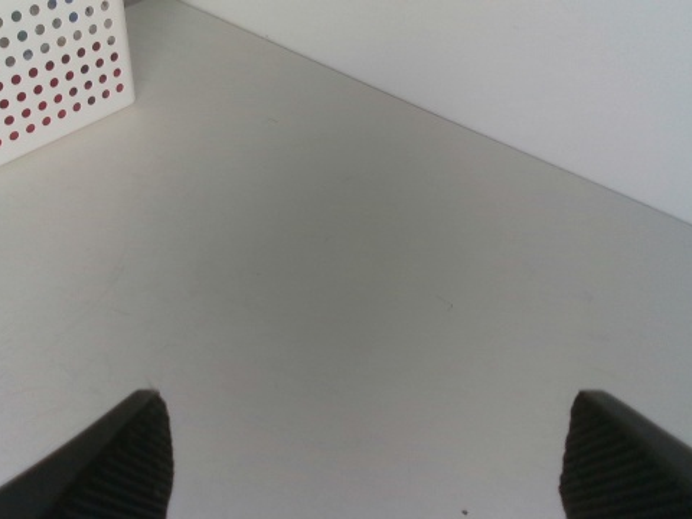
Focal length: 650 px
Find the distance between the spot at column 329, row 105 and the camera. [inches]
26.6 in.

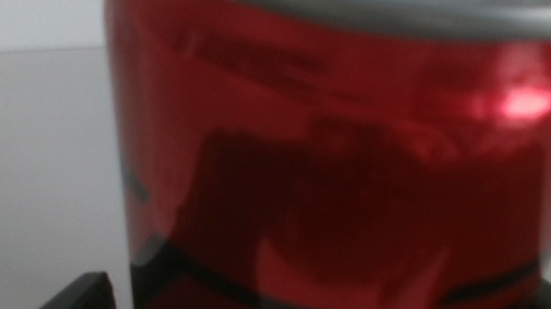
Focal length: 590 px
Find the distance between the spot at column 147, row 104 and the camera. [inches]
12.1 in.

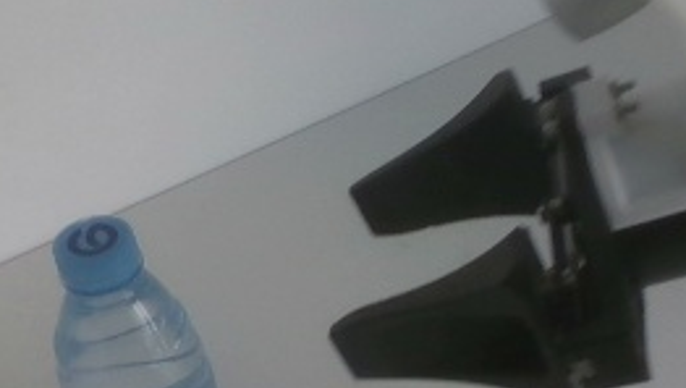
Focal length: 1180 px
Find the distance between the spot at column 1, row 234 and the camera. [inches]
28.0 in.

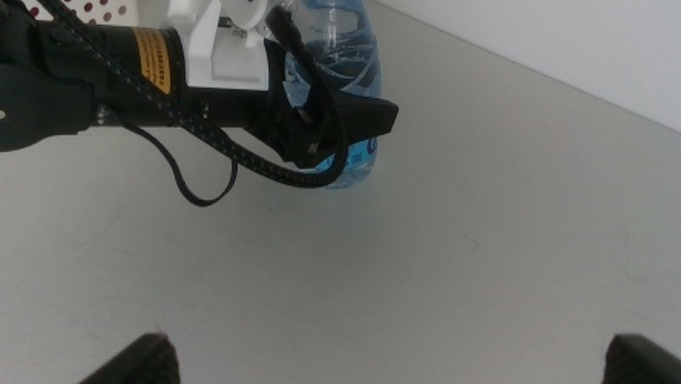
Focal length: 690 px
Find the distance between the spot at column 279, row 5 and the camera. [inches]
14.6 in.

